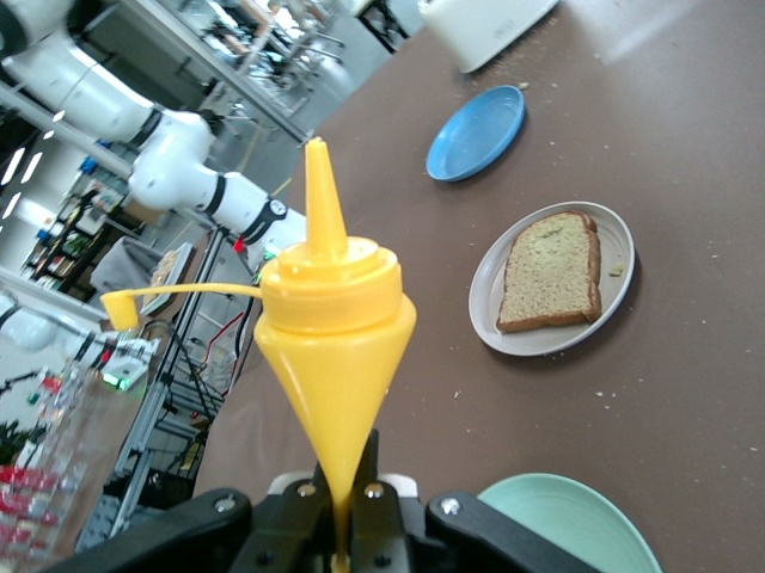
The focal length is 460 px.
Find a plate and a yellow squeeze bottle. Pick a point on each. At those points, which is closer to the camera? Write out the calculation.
Plate: at (617, 247), depth ≈ 48.4 cm
Yellow squeeze bottle: at (336, 325), depth ≈ 11.0 cm
Depths: 11.0 < 48.4
Answer: yellow squeeze bottle
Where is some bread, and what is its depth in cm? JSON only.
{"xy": [554, 262], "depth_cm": 51.8}
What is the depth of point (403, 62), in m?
1.316
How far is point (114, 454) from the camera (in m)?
1.408
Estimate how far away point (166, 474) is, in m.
1.509
